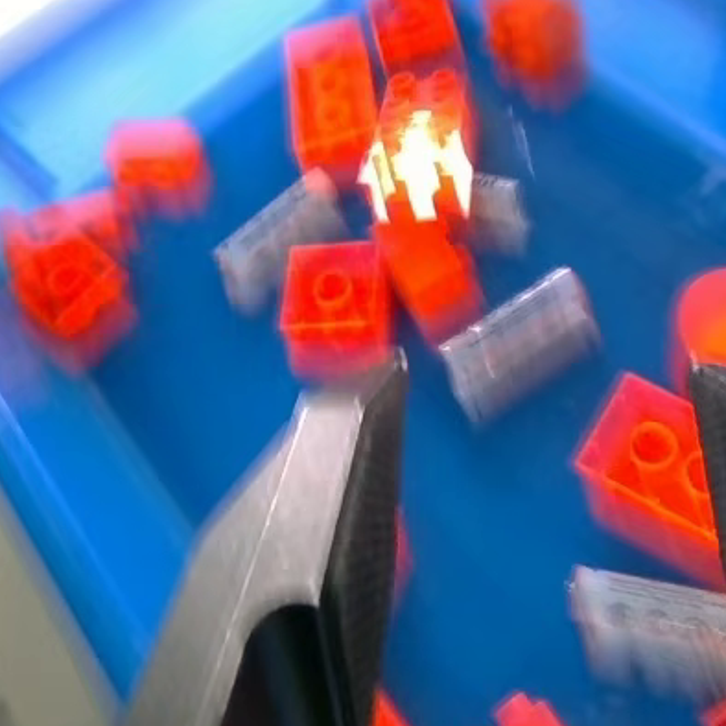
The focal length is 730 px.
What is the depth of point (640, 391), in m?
0.183
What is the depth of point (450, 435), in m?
0.194
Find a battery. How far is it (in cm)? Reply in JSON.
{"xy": [518, 343], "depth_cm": 19.7}
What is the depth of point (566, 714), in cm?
15.7
